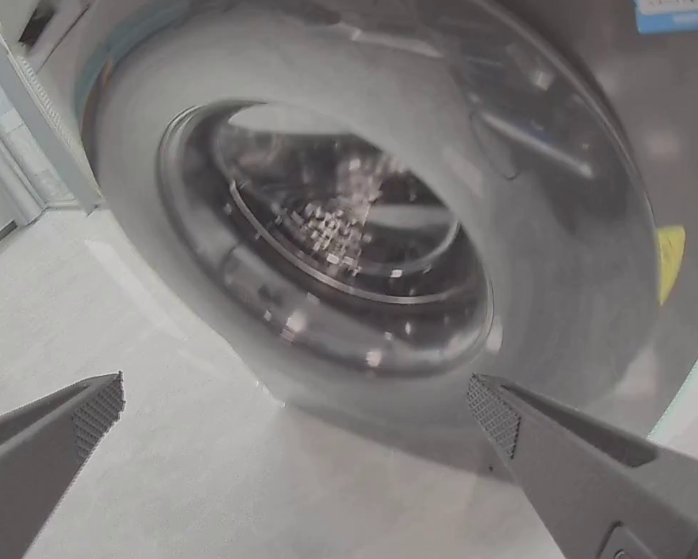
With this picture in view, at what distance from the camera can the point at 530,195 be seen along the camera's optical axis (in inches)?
7.03

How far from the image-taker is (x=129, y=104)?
0.247 metres

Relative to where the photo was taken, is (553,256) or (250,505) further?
(250,505)

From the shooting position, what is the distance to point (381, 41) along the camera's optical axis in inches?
5.76

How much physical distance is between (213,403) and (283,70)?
79.5cm

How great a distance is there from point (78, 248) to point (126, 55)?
2139 millimetres

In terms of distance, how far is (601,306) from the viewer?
8.29 inches

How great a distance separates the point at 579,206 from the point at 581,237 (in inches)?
0.83

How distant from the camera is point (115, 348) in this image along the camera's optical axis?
41.39 inches

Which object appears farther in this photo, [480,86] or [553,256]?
[553,256]

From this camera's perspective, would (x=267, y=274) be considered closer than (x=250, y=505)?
Yes

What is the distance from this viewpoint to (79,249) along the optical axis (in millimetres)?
1811

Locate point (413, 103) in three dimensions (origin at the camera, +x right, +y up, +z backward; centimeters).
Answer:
(3.3, 8.2, -16.6)

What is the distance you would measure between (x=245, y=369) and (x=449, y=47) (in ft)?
2.725

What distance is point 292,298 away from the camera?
1.459ft

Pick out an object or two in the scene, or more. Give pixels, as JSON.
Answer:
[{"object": "door", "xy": [341, 214]}]

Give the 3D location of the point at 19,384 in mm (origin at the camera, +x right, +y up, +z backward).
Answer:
(-1166, -459, -1057)

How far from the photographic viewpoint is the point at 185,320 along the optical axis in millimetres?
1052
